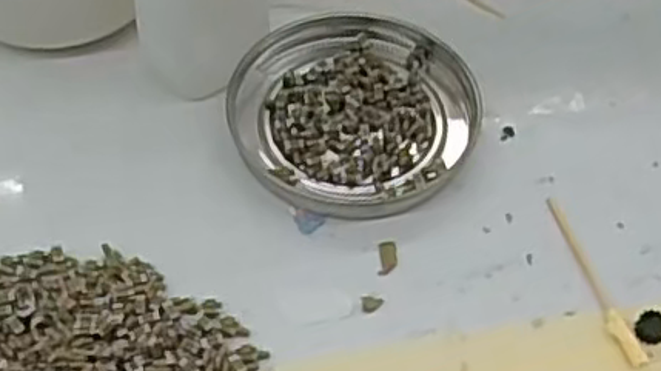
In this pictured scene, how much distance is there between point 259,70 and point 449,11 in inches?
2.96

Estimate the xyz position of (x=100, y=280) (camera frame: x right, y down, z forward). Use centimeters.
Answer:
(-6.4, 2.7, 26.1)

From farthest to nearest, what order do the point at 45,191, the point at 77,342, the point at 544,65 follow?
the point at 544,65 > the point at 45,191 > the point at 77,342

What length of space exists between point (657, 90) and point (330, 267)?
0.137 m

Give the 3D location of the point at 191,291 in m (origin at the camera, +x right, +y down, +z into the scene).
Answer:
(-0.039, 0.030, 0.262)

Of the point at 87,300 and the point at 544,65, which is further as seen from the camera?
the point at 544,65

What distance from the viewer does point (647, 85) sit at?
0.321m

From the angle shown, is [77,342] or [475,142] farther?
[475,142]

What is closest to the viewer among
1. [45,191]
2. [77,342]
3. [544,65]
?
[77,342]

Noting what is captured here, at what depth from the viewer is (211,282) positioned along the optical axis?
26.5cm

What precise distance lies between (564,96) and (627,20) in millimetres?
51

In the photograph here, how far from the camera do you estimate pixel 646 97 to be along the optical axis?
0.318m

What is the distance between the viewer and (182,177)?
28.6cm

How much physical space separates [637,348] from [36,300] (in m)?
0.167

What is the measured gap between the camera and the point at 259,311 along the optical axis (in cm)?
26.0

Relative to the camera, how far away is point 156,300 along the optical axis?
0.257 m

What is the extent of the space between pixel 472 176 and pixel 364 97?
1.76 inches

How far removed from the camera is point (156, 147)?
293 mm

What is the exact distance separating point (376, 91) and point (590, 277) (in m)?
0.092

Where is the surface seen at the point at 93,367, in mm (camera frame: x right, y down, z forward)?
(-62, 47, 241)

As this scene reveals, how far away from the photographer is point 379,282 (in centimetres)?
26.8

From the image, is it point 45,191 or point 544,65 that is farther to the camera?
point 544,65

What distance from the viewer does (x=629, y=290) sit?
26.7cm
